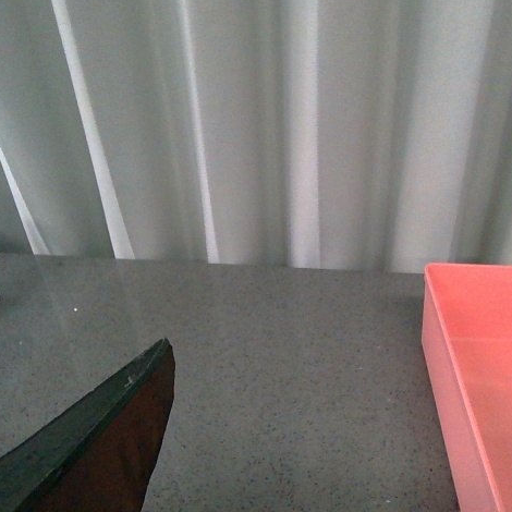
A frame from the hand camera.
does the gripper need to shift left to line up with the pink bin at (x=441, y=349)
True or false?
False.
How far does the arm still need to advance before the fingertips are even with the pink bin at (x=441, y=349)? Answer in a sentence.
Ignoring sideways offset, the pink bin at (x=441, y=349) is ahead of the fingertips along the approach axis by 23.3cm.
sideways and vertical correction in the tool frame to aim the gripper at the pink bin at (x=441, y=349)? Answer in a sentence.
To line the gripper up with the pink bin at (x=441, y=349) in its own frame, it should move 11.4cm to the right and 21.0cm down.
